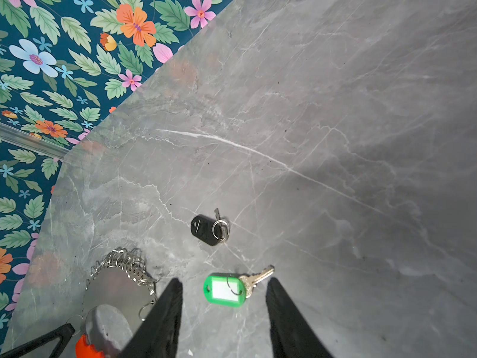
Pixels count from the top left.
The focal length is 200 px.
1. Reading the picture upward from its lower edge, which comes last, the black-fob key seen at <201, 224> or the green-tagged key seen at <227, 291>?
The black-fob key.
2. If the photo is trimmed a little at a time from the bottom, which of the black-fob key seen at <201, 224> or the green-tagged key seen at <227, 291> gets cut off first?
The green-tagged key.
